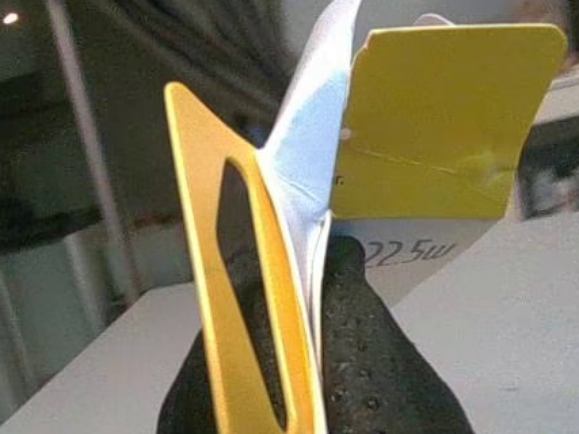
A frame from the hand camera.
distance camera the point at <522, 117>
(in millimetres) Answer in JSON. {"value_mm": 109}
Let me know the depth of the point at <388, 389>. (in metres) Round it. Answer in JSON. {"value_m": 0.06}
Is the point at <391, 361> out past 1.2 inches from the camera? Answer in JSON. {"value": true}
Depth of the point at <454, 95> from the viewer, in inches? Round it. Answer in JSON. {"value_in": 4}
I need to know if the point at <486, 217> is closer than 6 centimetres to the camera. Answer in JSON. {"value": false}
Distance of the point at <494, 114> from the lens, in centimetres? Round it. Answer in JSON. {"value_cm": 11}
